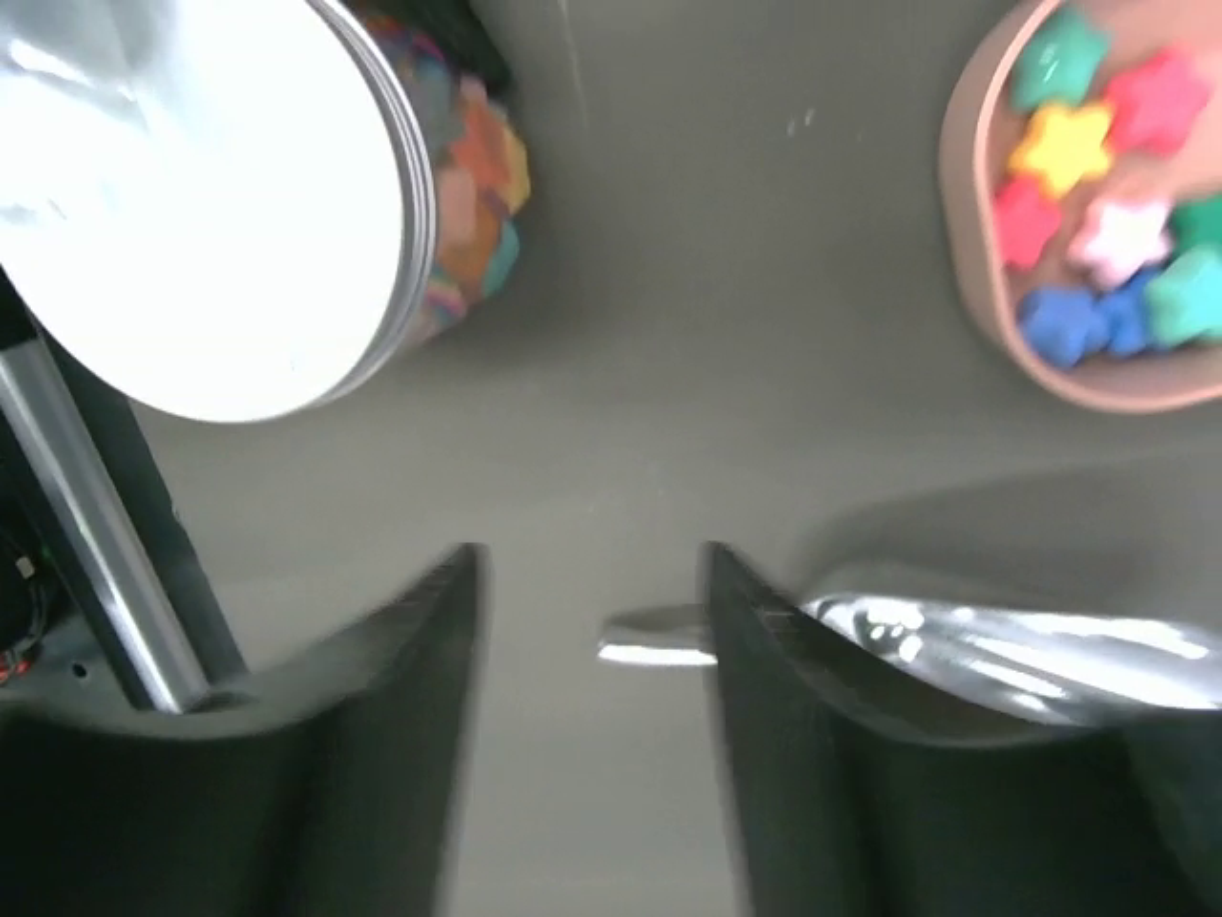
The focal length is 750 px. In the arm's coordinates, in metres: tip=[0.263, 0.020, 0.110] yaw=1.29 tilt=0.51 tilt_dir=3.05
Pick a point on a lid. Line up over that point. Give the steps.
Lid: pixel (222, 285)
Going straight down, the gripper lands at: (628, 415)
Gap right in the picture: about -0.069 m
Gap up in the picture: about 0.054 m
Picture right, in the arm's axes = (cos(yaw), sin(yaw)) = (cos(1.29), sin(1.29)) = (0.277, 0.961)
Picture up, in the arm's axes = (-sin(yaw), cos(yaw)) = (-0.961, 0.277)
Move = gap right * picture right + gap up * picture up = -0.069 * (0.277, 0.961) + 0.054 * (-0.961, 0.277) = (-0.071, -0.051) m
New position = tip + move = (0.263, 0.020) + (-0.071, -0.051) = (0.192, -0.031) m
Distance to move = sqrt((-0.071)^2 + (-0.051)^2) = 0.087 m
Lined up to begin with (within 0.02 m)? 0.087 >= 0.02, so no
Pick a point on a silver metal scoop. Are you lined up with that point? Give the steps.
Silver metal scoop: pixel (1041, 667)
Going straight down, the gripper lands at: (628, 415)
Gap right in the picture: about 0.117 m
Gap up in the picture: about -0.049 m
Picture right, in the arm's axes = (cos(yaw), sin(yaw)) = (cos(1.29), sin(1.29)) = (0.277, 0.961)
Picture up, in the arm's axes = (-sin(yaw), cos(yaw)) = (-0.961, 0.277)
Move = gap right * picture right + gap up * picture up = 0.117 * (0.277, 0.961) + (-0.049) * (-0.961, 0.277) = (0.079, 0.099) m
New position = tip + move = (0.263, 0.020) + (0.079, 0.099) = (0.342, 0.119) m
Distance to move = sqrt(0.079^2 + 0.099^2) = 0.127 m
Lined up (within 0.02 m)? 0.127 >= 0.02, so no
